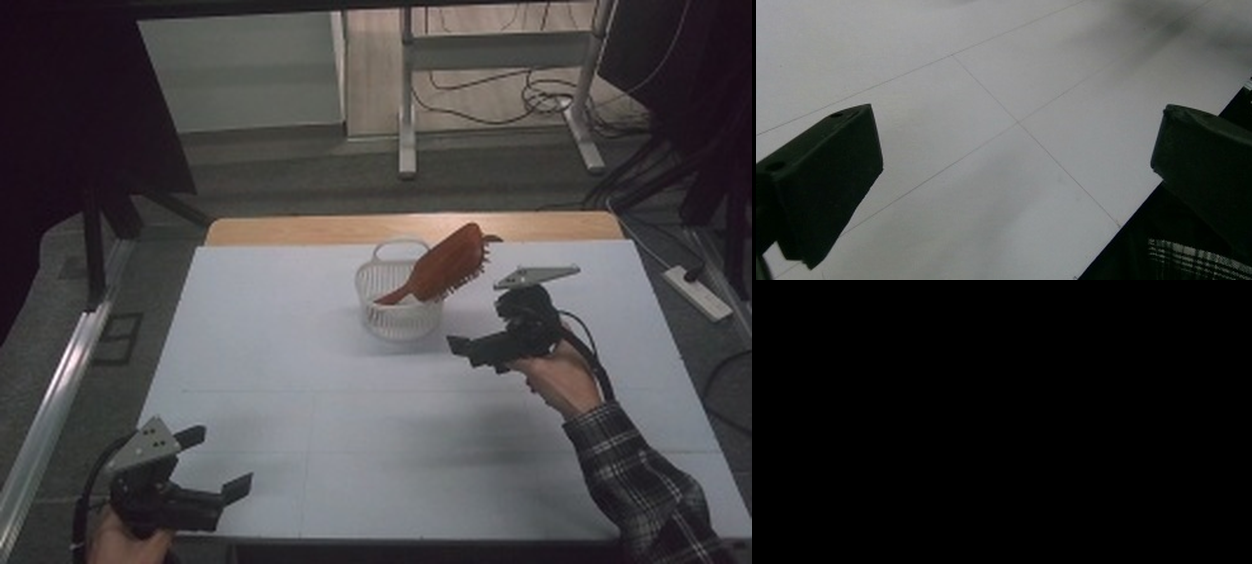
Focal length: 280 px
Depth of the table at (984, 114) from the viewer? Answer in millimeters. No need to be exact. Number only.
224
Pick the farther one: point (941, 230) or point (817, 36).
point (817, 36)
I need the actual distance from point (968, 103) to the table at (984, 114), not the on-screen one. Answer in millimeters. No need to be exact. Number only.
17
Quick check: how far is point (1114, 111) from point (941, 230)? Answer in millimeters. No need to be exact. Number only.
181
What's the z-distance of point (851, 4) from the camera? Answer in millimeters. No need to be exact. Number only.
268
